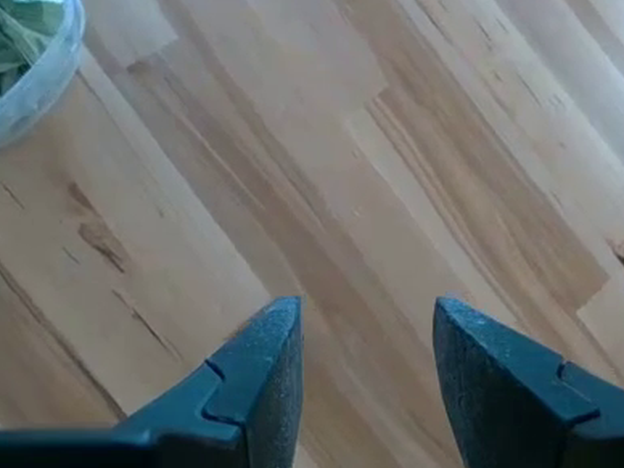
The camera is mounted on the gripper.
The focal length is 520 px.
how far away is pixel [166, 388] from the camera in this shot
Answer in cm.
~25.2 cm
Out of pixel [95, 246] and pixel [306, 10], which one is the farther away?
pixel [306, 10]
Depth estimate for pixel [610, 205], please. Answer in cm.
~31.2 cm
